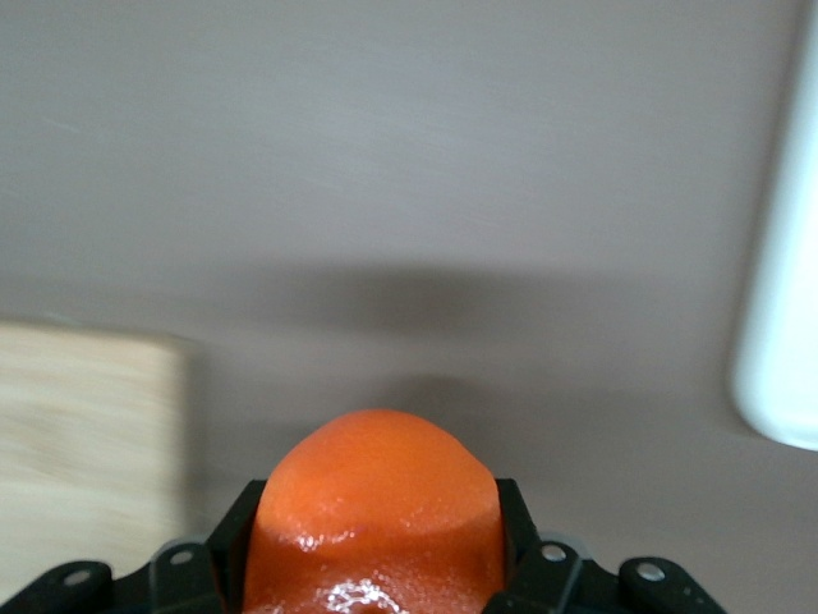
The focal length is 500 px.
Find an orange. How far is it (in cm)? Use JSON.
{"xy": [378, 512], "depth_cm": 11.6}
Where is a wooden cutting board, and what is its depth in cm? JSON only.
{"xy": [92, 399], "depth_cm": 22.2}
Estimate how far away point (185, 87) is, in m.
0.210
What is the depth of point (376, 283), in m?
0.226
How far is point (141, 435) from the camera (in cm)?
22.5
